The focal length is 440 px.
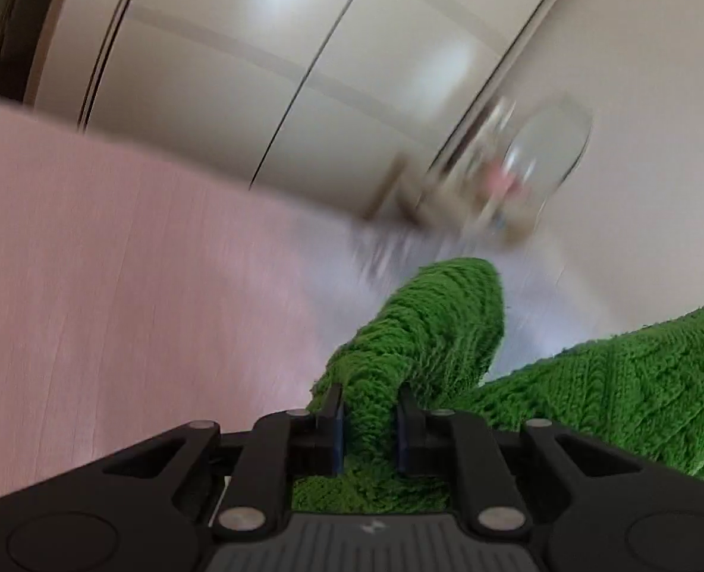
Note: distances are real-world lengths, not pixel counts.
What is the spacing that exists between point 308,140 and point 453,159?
79.1cm

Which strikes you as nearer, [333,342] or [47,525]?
[47,525]

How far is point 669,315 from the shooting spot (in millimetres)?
1164

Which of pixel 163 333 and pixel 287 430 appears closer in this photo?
pixel 287 430

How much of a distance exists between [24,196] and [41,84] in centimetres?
129.8

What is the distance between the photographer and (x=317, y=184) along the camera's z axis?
7.209 ft

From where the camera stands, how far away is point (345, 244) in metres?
1.159

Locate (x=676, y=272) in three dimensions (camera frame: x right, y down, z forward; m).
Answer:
(1.067, -0.042, 1.173)

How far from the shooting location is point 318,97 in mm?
1905

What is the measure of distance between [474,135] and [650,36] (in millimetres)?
1079

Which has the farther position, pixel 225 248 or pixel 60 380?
pixel 225 248

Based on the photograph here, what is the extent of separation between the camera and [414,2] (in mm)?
1698

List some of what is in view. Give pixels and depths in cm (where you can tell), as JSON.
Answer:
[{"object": "blurred cluttered shelf", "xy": [488, 185], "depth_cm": 195.0}, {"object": "pink bedspread", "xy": [84, 286], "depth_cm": 60.0}, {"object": "green knit garment", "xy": [619, 387]}]

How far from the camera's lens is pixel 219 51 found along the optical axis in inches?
64.36

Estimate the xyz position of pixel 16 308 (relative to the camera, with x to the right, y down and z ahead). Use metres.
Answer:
(-0.477, 0.032, 0.494)

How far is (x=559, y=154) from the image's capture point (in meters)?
1.716

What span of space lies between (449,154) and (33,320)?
2161mm

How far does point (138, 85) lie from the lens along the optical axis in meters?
1.611
